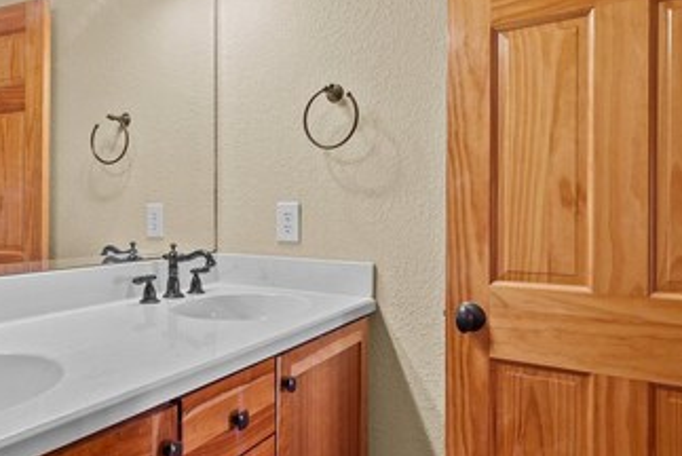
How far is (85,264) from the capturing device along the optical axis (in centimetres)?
140

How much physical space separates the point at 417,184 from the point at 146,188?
769 millimetres

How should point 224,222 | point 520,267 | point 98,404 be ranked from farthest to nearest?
1. point 224,222
2. point 520,267
3. point 98,404

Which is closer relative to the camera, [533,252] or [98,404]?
[98,404]

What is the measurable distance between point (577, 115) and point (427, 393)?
77 cm

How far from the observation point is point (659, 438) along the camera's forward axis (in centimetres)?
130

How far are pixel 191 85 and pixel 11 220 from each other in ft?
2.49

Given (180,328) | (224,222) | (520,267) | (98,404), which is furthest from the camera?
(224,222)

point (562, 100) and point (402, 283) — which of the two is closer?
point (562, 100)

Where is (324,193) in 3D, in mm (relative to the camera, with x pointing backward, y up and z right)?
(-1672, 103, -60)

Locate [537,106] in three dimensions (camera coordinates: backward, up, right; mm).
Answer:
(-1358, 270, 413)

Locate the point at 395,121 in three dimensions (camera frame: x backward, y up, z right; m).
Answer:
(-1.57, 0.29, 0.13)

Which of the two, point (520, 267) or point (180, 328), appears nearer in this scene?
point (180, 328)

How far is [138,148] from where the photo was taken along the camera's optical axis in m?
1.59

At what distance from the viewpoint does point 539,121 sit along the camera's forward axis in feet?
4.45

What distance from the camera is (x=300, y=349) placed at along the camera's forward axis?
49.2 inches

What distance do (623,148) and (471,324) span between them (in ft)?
1.57

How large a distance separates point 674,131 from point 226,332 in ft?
3.14

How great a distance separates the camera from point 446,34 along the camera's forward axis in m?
1.48

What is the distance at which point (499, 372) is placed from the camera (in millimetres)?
1420

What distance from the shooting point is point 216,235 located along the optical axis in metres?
1.84

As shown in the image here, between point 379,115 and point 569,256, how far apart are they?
1.89ft

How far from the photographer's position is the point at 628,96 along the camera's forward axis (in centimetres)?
128
